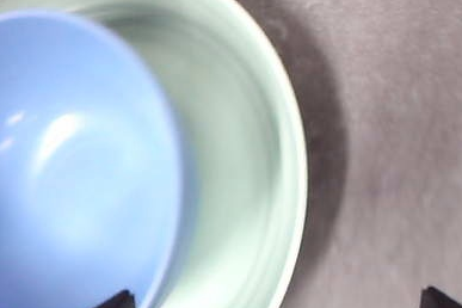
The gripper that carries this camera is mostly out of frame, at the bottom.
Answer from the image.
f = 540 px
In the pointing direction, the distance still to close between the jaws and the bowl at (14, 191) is 13.0 cm.
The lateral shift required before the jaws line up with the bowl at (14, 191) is 12.3 cm to the left.
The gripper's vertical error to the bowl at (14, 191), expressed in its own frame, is 2.6 cm down.
